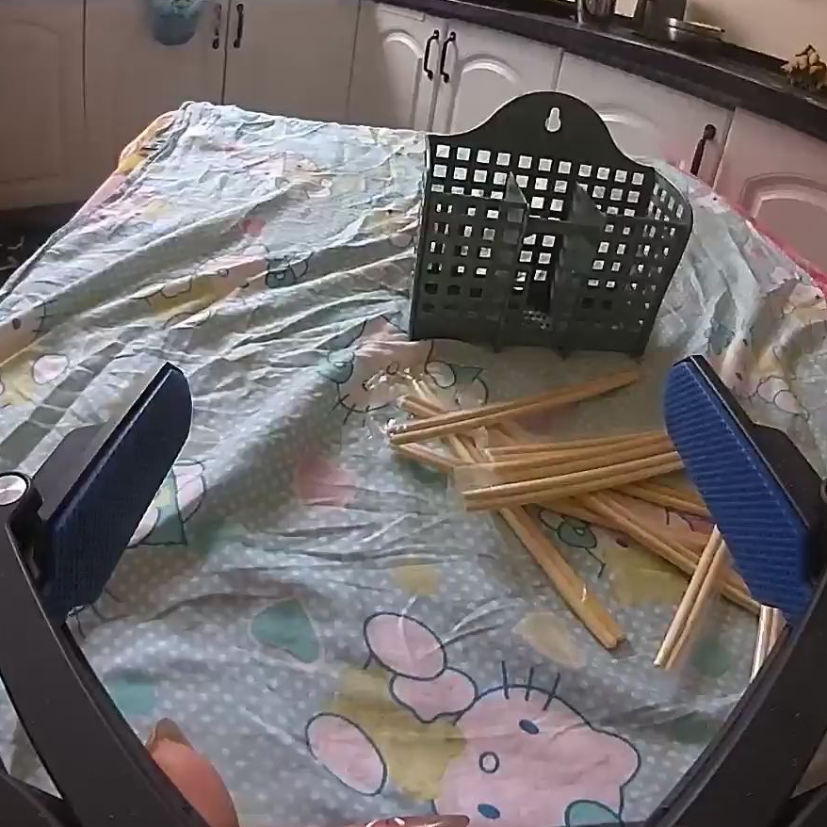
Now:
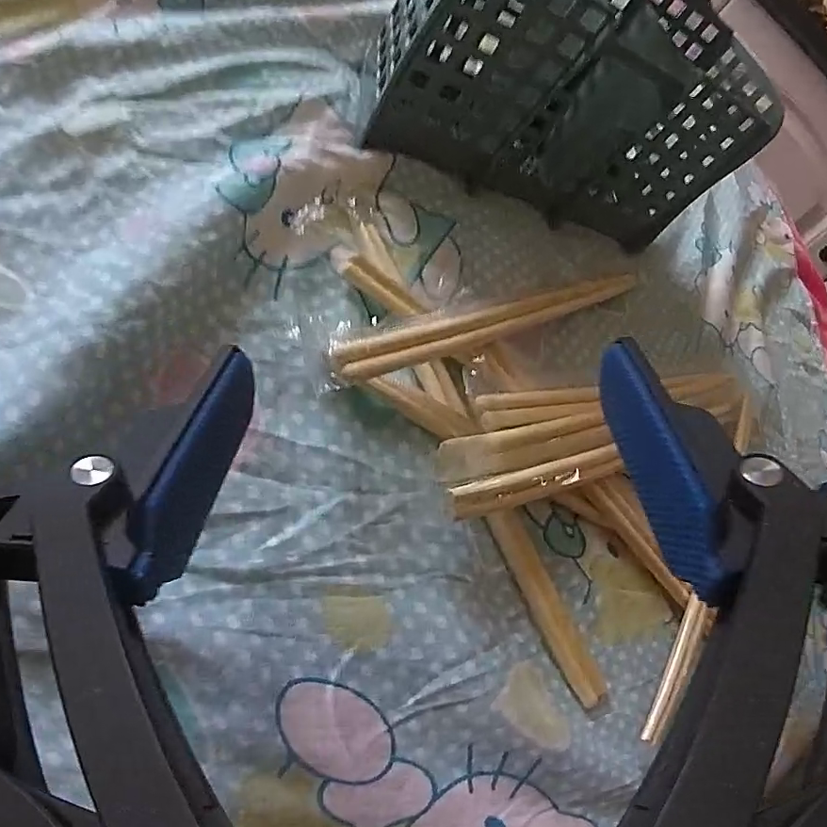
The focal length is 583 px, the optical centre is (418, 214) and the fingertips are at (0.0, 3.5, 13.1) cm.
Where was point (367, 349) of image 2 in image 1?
[401, 429]
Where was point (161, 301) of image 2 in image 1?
[293, 426]
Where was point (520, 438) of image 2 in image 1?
[513, 465]
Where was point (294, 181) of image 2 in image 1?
[365, 363]
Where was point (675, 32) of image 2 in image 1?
[611, 190]
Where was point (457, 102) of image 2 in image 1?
[460, 294]
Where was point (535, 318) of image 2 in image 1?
[537, 406]
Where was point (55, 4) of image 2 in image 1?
[201, 294]
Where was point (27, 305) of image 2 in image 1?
[220, 441]
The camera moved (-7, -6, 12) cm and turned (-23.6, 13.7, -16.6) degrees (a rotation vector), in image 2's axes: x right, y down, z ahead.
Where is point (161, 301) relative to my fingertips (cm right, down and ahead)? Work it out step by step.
Same point in image 1: (293, 426)
Lens distortion: too large to triangulate
Depth ~ 14.4 cm
Right of the camera ~ -6.9 cm
Down from the camera ~ 2.3 cm
From the fingertips = (right, down, depth) - fingertips = (-6.9, 2.3, 14.4) - (0.0, 3.5, 13.1) = (-6.9, -1.2, 1.3) cm
Would closing now pinch that exact spot? no
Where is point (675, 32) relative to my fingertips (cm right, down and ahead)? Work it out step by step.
Same point in image 1: (611, 190)
Lens distortion: too large to triangulate
Depth ~ 28.2 cm
Right of the camera ~ 13.9 cm
Down from the camera ~ -9.8 cm
From the fingertips = (right, down, depth) - fingertips = (13.9, -9.8, 28.2) - (0.0, 3.5, 13.1) = (13.9, -13.3, 15.1) cm
Would closing now pinch that exact spot? no
